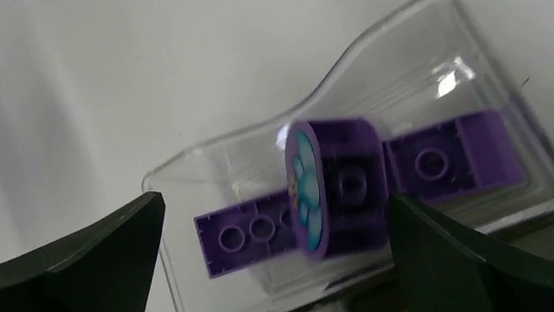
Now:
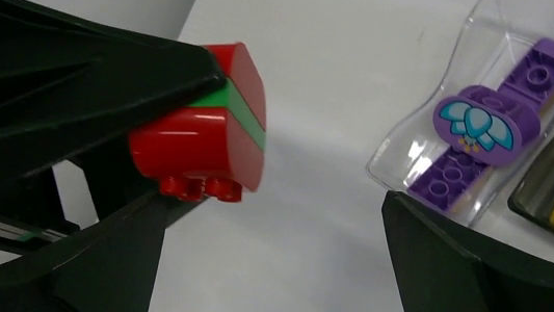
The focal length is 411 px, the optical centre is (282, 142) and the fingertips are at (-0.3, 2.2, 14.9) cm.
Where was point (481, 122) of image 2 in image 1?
[311, 194]
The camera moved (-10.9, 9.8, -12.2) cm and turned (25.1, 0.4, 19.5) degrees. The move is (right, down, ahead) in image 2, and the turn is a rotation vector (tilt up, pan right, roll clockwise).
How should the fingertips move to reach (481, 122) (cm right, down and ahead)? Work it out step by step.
Match in image 1: (311, 194)
Lens distortion: small
Corrected for the turn = (311, 194) rotated by (-25.1, -0.4, -19.5) degrees = (365, 382)
Disparity in y = 382 - 122 = 260 px
Pixels from centre = 382 - 142 = 240 px
Depth = (focal length * move down - pixels from centre * move ahead) / disparity = (411 * 9.8 - 240 * (-12.2)) / 260 = (4027.8 - (-2928)) / 260 = 6955.8 / 260 = 26.8 cm
Right of the camera ≈ 13.2 cm
Down from the camera ≈ -1.3 cm
From the fingertips = (right, down, depth) - fingertips = (13.2, -1.3, 26.8) - (-0.3, 2.2, 14.9) = (13.5, -3.5, 11.9) cm
Would the fingertips close on that exact spot? no
